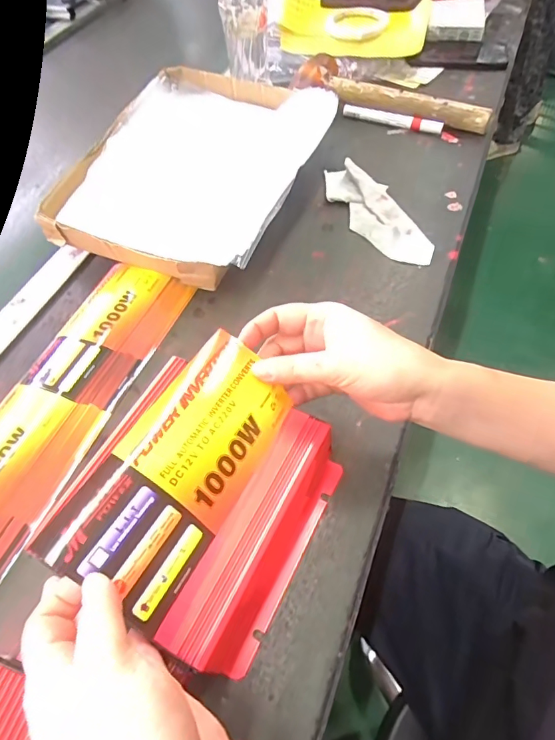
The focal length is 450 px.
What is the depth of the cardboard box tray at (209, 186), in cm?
54.5
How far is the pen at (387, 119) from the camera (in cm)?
64.0
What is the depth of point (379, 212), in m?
0.522
